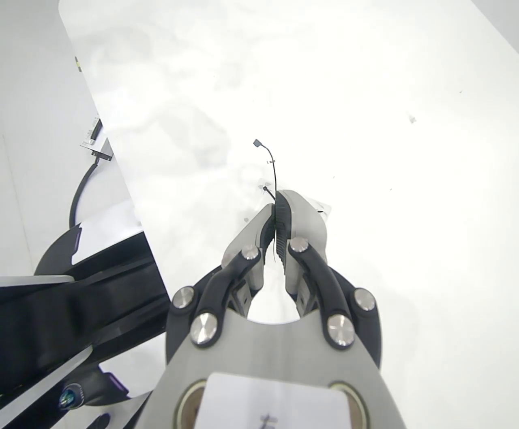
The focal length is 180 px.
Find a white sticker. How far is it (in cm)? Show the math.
Location: (233, 401)
Edges: (202, 400), (347, 400)
Size in pixels = 347 - 202 = 145 px
Physical size ≈ 3.5 cm
Distance from the camera = focal length · physical size / size in pixels = 180 · 3.5 / 145 = 4.3 cm
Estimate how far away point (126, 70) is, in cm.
30.3
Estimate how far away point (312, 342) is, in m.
0.056
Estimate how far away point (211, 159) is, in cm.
27.2
